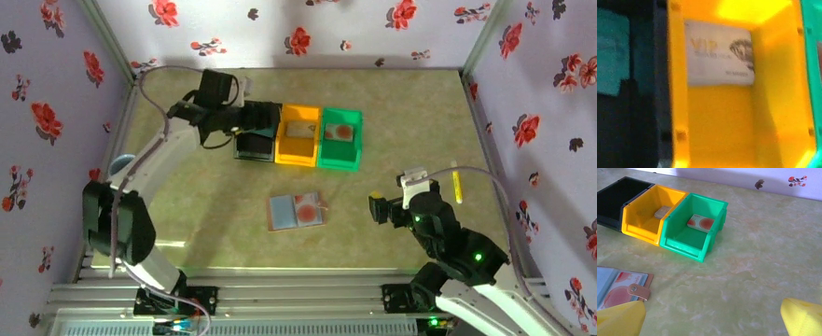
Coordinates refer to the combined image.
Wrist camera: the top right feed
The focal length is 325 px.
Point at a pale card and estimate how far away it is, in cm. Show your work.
Position in the image: (720, 63)
Opposite edges: (719, 24), (720, 85)
Apparent size = √((720 - 719)² + (85 - 24)²) = 61 px
Physical size ≈ 5.9 cm
Distance = focal length · physical size / apparent size = 325 · 5.9 / 61 = 31.4 cm
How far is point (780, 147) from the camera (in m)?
0.296
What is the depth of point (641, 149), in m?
0.236
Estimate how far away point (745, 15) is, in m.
0.298
